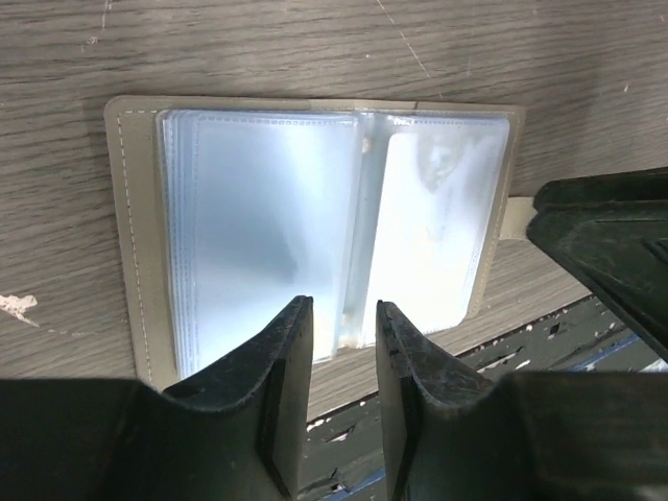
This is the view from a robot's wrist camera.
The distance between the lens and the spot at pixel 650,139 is 0.242 metres.
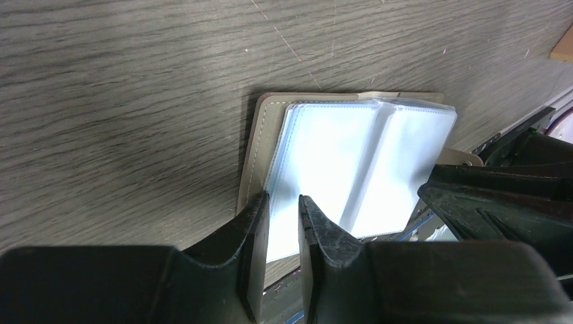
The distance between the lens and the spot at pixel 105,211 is 0.107 metres.
